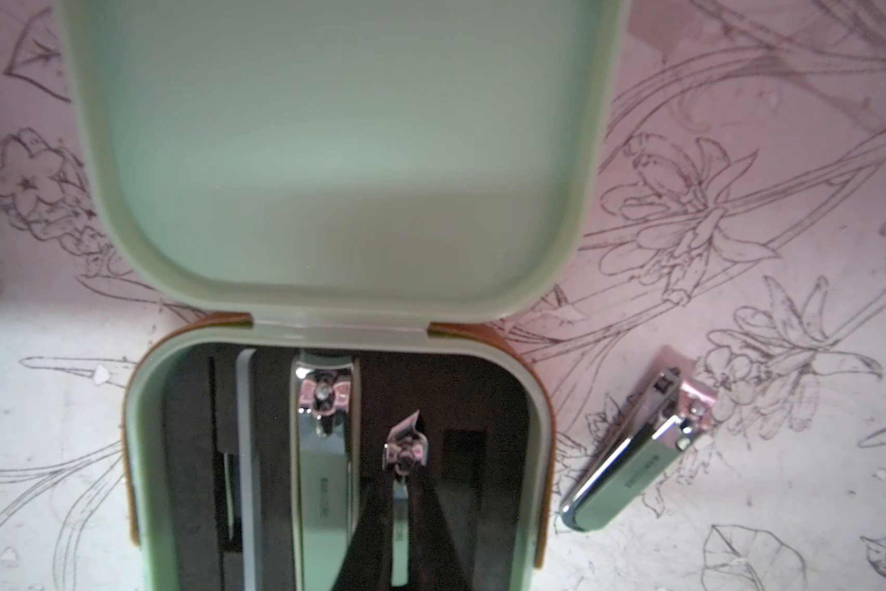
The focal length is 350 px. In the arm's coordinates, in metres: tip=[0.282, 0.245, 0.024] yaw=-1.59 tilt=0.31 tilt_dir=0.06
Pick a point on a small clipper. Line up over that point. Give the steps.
Small clipper: at (404, 447)
Where the gripper would land: (403, 482)
Offset right in the picture ≈ 0.000 m
Offset up in the picture ≈ 0.009 m
Picture right, in the arm's axes = (cos(yaw), sin(yaw)) = (cos(-1.59), sin(-1.59)) = (-0.019, -1.000)
Picture up, in the arm's axes = (-sin(yaw), cos(yaw)) = (1.000, -0.019)
Move = offset right × picture right + offset up × picture up = 0.000 × (-0.019, -1.000) + 0.009 × (1.000, -0.019) = (0.009, 0.000) m
Goal = tip + move = (0.282, 0.245) + (0.009, 0.000) = (0.291, 0.245) m
Distance to move = √(0.009² + 0.000²) = 0.009 m
Lined up before moving (within 0.02 m)? 0.009 < 0.02, so yes
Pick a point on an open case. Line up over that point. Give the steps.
Open case: at (539, 416)
Where the gripper would land: (403, 482)
Offset right in the picture ≈ 0.035 m
Offset up in the picture ≈ 0.021 m
Picture right, in the arm's axes = (cos(yaw), sin(yaw)) = (cos(-1.59), sin(-1.59)) = (-0.019, -1.000)
Picture up, in the arm's axes = (-sin(yaw), cos(yaw)) = (1.000, -0.019)
Move = offset right × picture right + offset up × picture up = 0.035 × (-0.019, -1.000) + 0.021 × (1.000, -0.019) = (0.020, -0.035) m
Goal = tip + move = (0.282, 0.245) + (0.020, -0.035) = (0.302, 0.210) m
Distance to move = √(0.020² + (-0.035)²) = 0.040 m
Lined up before moving (within 0.02 m)? 0.040 ≥ 0.02, so no
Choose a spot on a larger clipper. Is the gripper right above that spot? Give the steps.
Larger clipper: at (323, 471)
Where the gripper would land: (403, 482)
Offset right in the picture ≈ -0.022 m
Offset up in the picture ≈ 0.004 m
Picture right, in the arm's axes = (cos(yaw), sin(yaw)) = (cos(-1.59), sin(-1.59)) = (-0.019, -1.000)
Picture up, in the arm's axes = (-sin(yaw), cos(yaw)) = (1.000, -0.019)
Move = offset right × picture right + offset up × picture up = -0.022 × (-0.019, -1.000) + 0.004 × (1.000, -0.019) = (0.004, 0.022) m
Goal = tip + move = (0.282, 0.245) + (0.004, 0.022) = (0.286, 0.267) m
Distance to move = √(0.004² + 0.022²) = 0.022 m
Lined up (within 0.02 m)? 0.022 ≥ 0.02, so no
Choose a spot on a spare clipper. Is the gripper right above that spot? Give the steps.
Spare clipper: at (633, 452)
Where the gripper would land: (403, 482)
Offset right in the picture ≈ 0.066 m
Offset up in the picture ≈ 0.005 m
Picture right, in the arm's axes = (cos(yaw), sin(yaw)) = (cos(-1.59), sin(-1.59)) = (-0.019, -1.000)
Picture up, in the arm's axes = (-sin(yaw), cos(yaw)) = (1.000, -0.019)
Move = offset right × picture right + offset up × picture up = 0.066 × (-0.019, -1.000) + 0.005 × (1.000, -0.019) = (0.004, -0.066) m
Goal = tip + move = (0.282, 0.245) + (0.004, -0.066) = (0.286, 0.179) m
Distance to move = √(0.004² + (-0.066)²) = 0.066 m
Lined up (within 0.02 m)? 0.066 ≥ 0.02, so no
